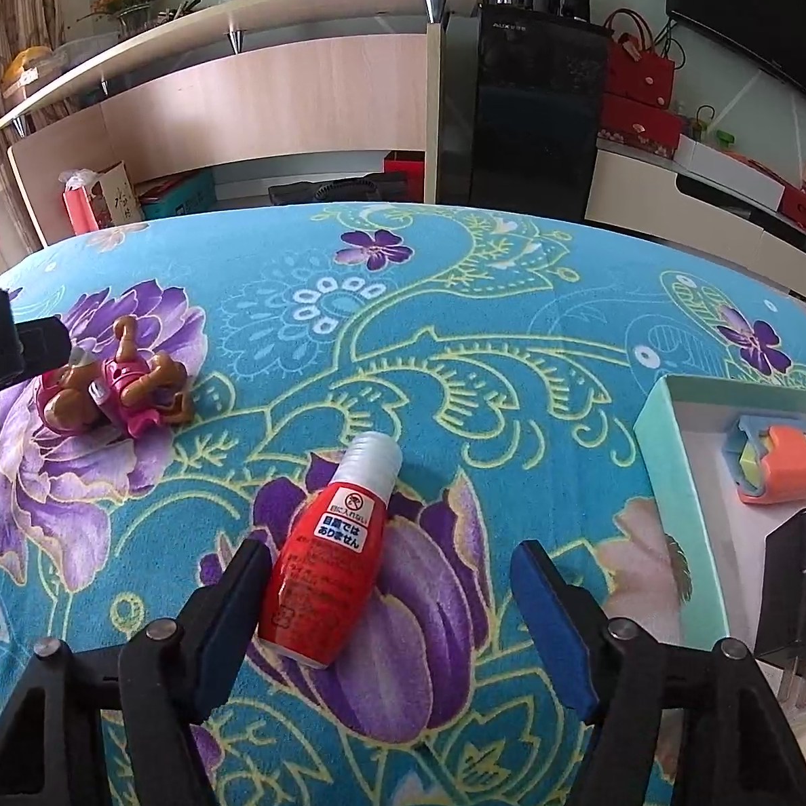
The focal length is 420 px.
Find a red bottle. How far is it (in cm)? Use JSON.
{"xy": [327, 564], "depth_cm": 10.5}
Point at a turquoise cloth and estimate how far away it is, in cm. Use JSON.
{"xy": [508, 347], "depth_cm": 17.4}
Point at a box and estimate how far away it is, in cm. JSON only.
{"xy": [108, 203], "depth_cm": 90.4}
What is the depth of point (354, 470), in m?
0.125
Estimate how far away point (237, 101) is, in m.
0.922
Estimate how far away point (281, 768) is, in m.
0.085
